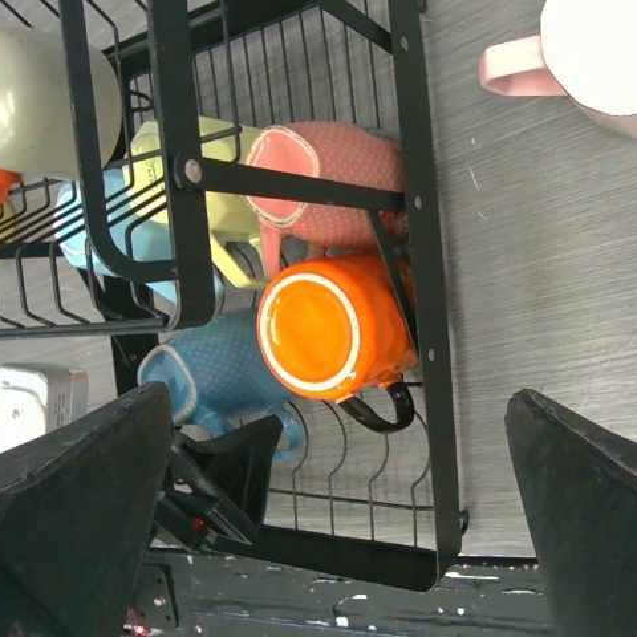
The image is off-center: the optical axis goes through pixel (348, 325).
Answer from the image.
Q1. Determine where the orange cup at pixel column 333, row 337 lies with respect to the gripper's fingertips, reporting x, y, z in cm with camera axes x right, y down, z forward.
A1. -0.6, -1.1, 18.1

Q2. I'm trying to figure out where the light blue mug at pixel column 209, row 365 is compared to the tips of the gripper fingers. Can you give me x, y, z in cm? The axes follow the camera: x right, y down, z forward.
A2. -8.5, 0.7, 21.4

